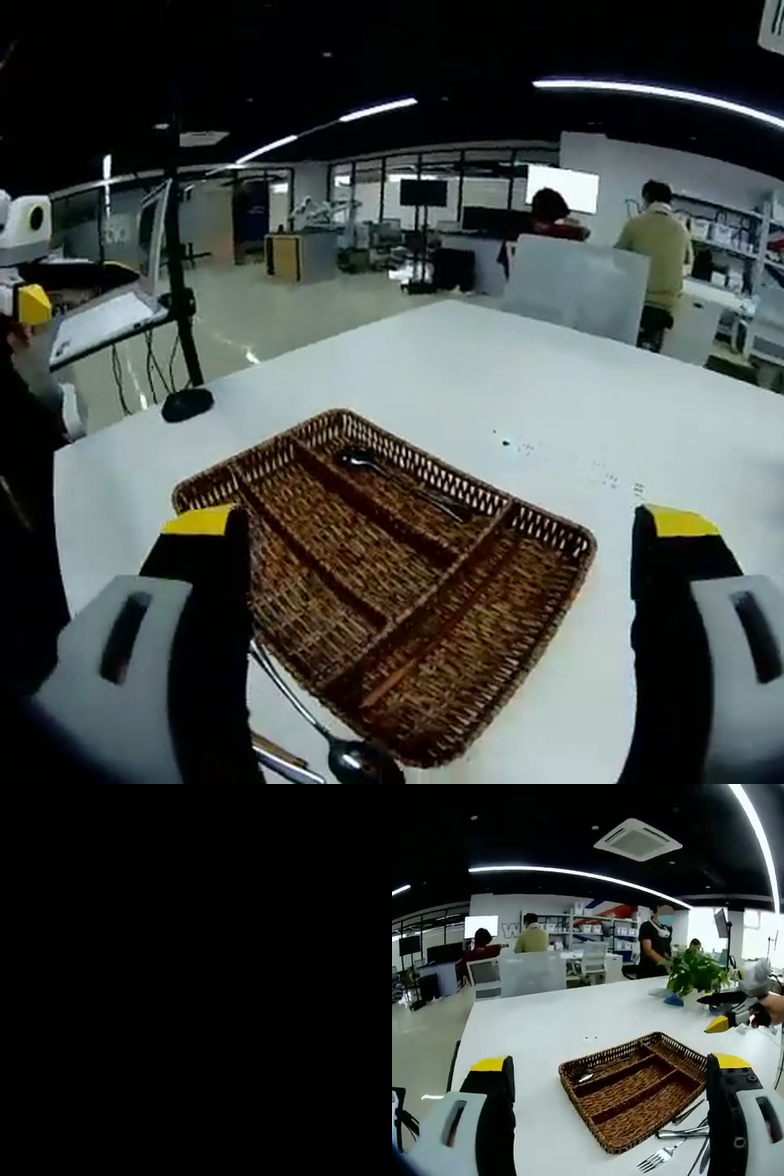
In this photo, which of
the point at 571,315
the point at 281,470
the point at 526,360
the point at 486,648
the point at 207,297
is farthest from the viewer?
the point at 207,297

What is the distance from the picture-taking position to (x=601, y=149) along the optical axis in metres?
3.016

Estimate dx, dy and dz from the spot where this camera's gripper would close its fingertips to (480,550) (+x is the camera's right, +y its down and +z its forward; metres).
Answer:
(0.049, 0.100, 0.151)

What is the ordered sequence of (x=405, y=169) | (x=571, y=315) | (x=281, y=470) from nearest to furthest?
(x=281, y=470) < (x=571, y=315) < (x=405, y=169)

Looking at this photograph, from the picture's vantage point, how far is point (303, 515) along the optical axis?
353 millimetres

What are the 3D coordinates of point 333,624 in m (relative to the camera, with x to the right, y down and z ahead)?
(-0.055, 0.198, 0.242)

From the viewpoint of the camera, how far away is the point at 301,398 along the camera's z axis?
1.889 ft

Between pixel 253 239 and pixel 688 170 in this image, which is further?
pixel 253 239

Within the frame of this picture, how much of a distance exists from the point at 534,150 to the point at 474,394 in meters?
5.261

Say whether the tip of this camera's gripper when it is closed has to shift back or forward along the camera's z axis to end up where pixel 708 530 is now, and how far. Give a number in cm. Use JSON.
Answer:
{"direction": "back", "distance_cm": 6.8}

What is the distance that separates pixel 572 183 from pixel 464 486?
121.82 inches

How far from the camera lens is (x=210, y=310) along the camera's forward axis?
3778 mm

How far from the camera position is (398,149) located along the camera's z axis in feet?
15.922

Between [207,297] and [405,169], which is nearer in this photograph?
[207,297]

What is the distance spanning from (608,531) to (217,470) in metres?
0.444

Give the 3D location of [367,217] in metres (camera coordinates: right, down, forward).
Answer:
(-0.494, -3.135, 5.707)

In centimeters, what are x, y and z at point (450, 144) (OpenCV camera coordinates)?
(84.6, -404.7, 455.2)

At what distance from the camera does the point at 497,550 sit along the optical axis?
30.1 cm

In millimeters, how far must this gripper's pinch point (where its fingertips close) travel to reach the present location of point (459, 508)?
242

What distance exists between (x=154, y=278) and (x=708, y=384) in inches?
49.12

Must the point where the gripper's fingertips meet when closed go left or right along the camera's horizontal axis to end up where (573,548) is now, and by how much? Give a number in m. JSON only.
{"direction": "right", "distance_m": 0.142}

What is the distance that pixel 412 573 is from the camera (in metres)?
0.289

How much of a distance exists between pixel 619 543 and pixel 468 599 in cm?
18.8

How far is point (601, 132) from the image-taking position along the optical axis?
2.893 metres

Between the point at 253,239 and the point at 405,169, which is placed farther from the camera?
the point at 253,239

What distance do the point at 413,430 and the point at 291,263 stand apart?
491.8 centimetres

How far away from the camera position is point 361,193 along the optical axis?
545.5 cm
